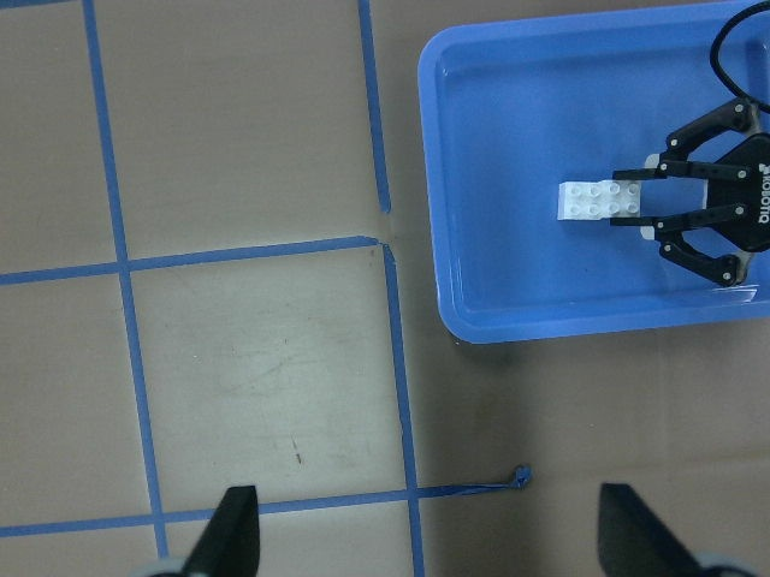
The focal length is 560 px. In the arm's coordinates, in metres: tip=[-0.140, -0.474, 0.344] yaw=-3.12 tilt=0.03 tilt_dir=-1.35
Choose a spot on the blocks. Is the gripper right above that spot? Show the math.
Blocks: pixel (602, 200)
Spot straight below the gripper: (404, 323)
Gap right in the picture: about 0.170 m
Gap up in the picture: about 0.108 m
Picture right, in the arm's axes = (cos(yaw), sin(yaw)) = (cos(-3.12), sin(-3.12)) = (-1.000, -0.022)
Picture up, in the arm's axes = (-sin(yaw), cos(yaw)) = (0.022, -1.000)
Move = gap right * picture right + gap up * picture up = 0.170 * (-1.000, -0.022) + 0.108 * (0.022, -1.000) = (-0.168, -0.112) m
New position = tip + move = (-0.140, -0.474) + (-0.168, -0.112) = (-0.308, -0.586) m
Length of the move = sqrt((-0.168)^2 + (-0.112)^2) = 0.202 m
Lined up (within 0.02 m)? 0.202 >= 0.02, so no
